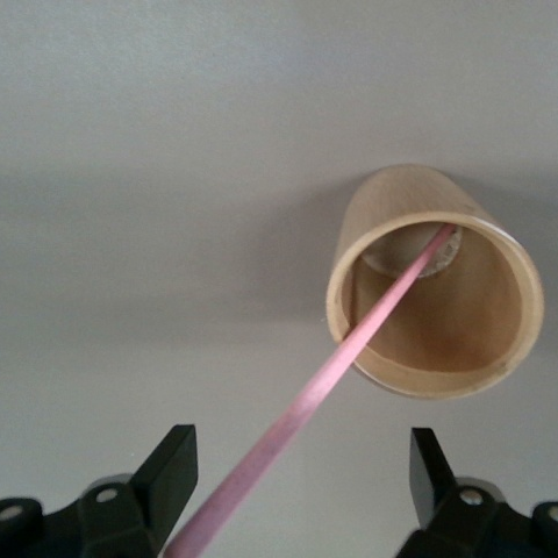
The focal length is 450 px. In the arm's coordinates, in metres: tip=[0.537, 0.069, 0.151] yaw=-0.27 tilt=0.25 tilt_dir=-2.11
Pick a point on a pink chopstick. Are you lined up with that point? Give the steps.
Pink chopstick: pixel (312, 388)
Spot straight below the gripper: (333, 290)
Offset right in the picture ≈ 0.003 m
Offset up in the picture ≈ 0.024 m (measured parallel to the ground, though from here the point appears below the landing spot)
Picture right, in the arm's axes = (cos(yaw), sin(yaw)) = (cos(-0.27), sin(-0.27)) = (0.964, -0.267)
Picture up, in the arm's axes = (-sin(yaw), cos(yaw)) = (0.267, 0.964)
Move = offset right × picture right + offset up × picture up = 0.003 × (0.964, -0.267) + 0.024 × (0.267, 0.964) = (0.009, 0.022) m
Target = tip + move = (0.537, 0.069) + (0.009, 0.022) = (0.546, 0.091) m
Distance to move = √(0.009² + 0.022²) = 0.024 m
Lined up (within 0.02 m)? 0.024 ≥ 0.02, so no
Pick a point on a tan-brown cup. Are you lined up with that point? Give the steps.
Tan-brown cup: pixel (438, 291)
Spot straight below the gripper: (333, 290)
Offset right in the picture ≈ 0.064 m
Offset up in the picture ≈ 0.015 m
Picture right, in the arm's axes = (cos(yaw), sin(yaw)) = (cos(-0.27), sin(-0.27)) = (0.964, -0.267)
Picture up, in the arm's axes = (-sin(yaw), cos(yaw)) = (0.267, 0.964)
Move = offset right × picture right + offset up × picture up = 0.064 × (0.964, -0.267) + 0.015 × (0.267, 0.964) = (0.066, -0.003) m
Target = tip + move = (0.537, 0.069) + (0.066, -0.003) = (0.603, 0.066) m
Distance to move = √(0.066² + (-0.003)²) = 0.066 m
Lined up (within 0.02 m)? 0.066 ≥ 0.02, so no
